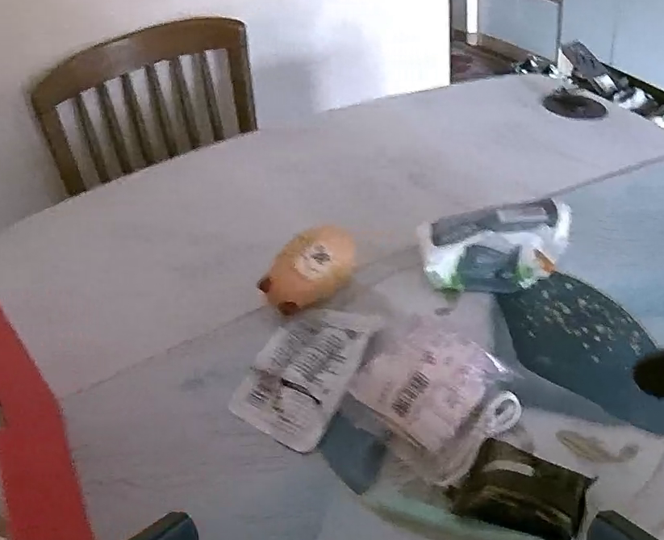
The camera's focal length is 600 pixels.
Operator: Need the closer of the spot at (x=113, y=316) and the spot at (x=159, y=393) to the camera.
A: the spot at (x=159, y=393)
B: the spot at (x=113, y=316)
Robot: A
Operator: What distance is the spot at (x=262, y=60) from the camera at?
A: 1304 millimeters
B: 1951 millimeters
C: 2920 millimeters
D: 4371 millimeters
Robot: A
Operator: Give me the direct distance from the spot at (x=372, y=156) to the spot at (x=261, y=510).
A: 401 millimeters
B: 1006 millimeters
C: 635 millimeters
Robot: A
